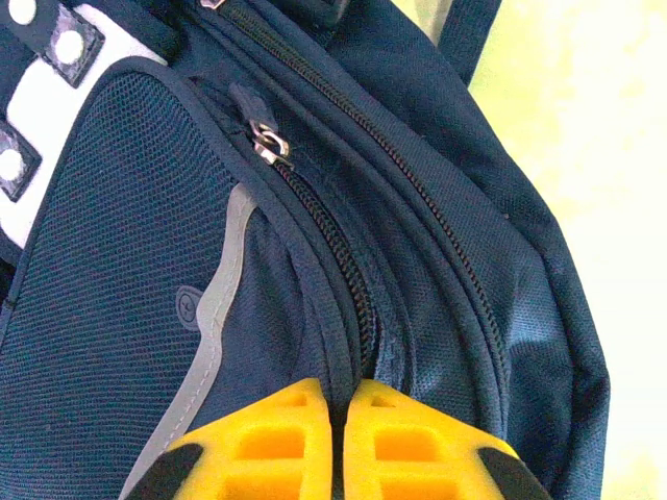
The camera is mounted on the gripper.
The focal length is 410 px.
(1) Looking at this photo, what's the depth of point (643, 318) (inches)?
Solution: ~7.9 inches
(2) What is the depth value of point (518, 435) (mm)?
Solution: ~139 millimetres
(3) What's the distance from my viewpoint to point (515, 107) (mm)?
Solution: ~215 millimetres
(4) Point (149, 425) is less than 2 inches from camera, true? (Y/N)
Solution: N
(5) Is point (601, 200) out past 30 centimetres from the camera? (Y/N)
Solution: N
